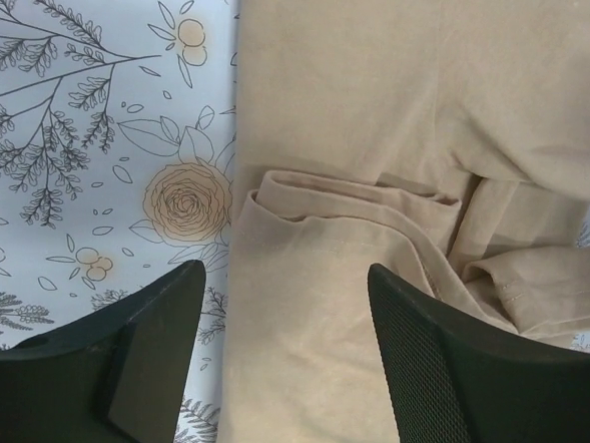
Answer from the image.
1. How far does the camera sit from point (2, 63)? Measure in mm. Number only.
142
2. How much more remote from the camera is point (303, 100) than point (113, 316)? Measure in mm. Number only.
86
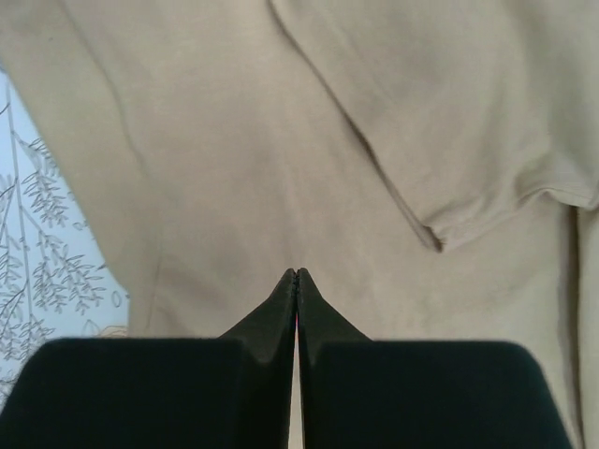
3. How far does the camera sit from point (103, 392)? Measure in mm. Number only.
31
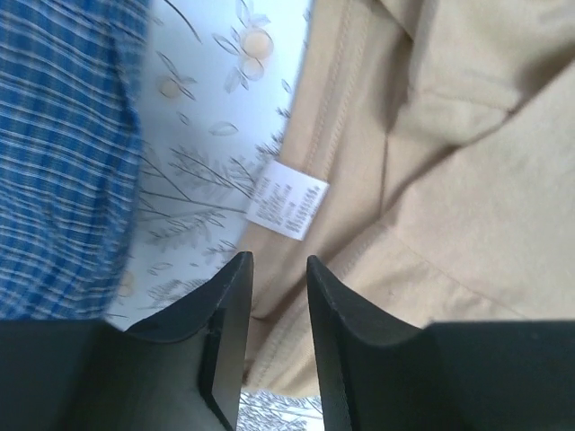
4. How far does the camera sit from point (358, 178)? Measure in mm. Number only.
164
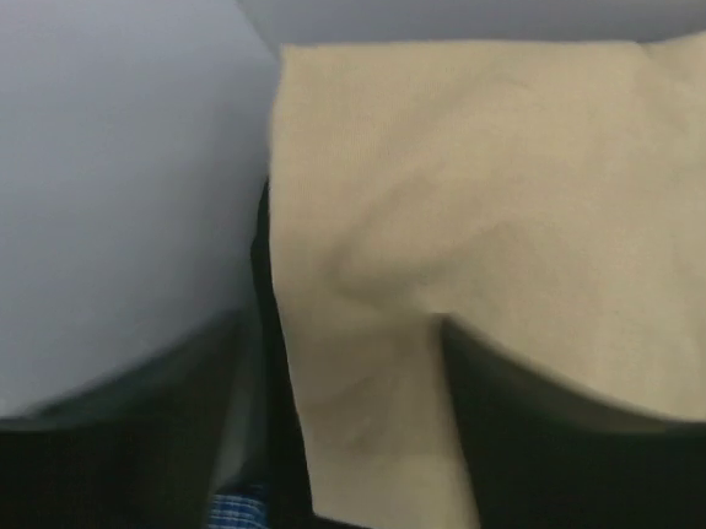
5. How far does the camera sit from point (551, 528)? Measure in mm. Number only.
64
